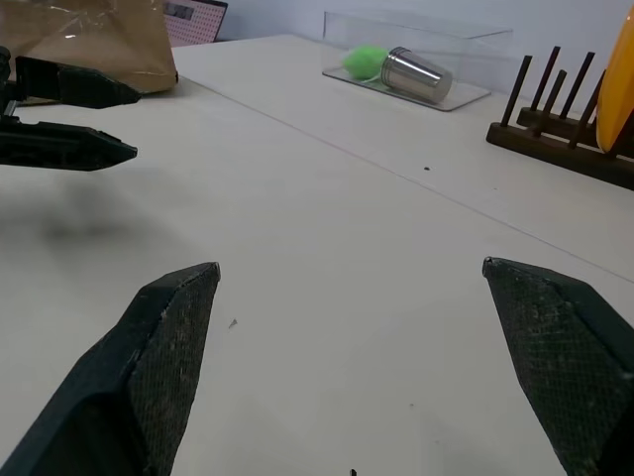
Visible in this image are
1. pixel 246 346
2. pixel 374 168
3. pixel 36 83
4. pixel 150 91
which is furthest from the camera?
pixel 150 91

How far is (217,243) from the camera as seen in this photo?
0.257 m

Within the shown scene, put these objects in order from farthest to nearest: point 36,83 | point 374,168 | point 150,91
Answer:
point 150,91, point 374,168, point 36,83

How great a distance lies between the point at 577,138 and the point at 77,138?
453 millimetres

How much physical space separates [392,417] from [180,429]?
0.113 metres

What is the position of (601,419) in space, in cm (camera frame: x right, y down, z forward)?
(4.7, 2.9, 6.2)

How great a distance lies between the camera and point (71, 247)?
24.4 centimetres

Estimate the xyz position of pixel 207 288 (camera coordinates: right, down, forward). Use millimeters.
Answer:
(-25, 12, 96)

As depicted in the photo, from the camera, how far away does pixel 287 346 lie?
19.3 centimetres

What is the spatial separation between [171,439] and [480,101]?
0.617m

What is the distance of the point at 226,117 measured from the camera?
455 millimetres

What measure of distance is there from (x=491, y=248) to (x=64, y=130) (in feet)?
0.931

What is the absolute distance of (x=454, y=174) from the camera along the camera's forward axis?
0.374 metres

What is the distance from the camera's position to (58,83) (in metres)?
0.256

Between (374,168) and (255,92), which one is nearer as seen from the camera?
(374,168)

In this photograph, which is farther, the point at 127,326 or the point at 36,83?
the point at 36,83

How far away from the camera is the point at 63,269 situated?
0.229m

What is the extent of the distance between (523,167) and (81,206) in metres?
0.405

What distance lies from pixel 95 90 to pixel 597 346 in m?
0.305

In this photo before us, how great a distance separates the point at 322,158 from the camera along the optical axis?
0.381m

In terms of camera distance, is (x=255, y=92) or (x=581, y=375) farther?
(x=255, y=92)

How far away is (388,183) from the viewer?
0.346 m

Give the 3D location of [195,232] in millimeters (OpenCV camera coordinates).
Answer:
(-78, -4, 264)
